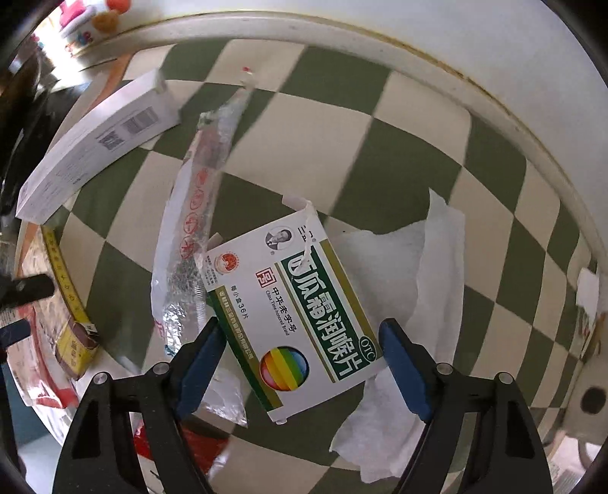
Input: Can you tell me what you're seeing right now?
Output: My gripper is around a white and green medicine box with Chinese writing, above a green and cream checkered surface scattered with a crumpled tissue, a clear plastic wrapper, another white box and some packets.
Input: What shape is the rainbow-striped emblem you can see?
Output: It is round.
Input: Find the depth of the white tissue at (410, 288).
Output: approximately 120 millimeters
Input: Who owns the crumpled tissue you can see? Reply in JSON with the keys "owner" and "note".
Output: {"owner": null, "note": "I can't tell who owns it from the photo."}
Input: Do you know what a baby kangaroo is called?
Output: A joey
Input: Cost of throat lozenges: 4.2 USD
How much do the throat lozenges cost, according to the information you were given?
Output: The throat lozenges cost 4.2 USD.
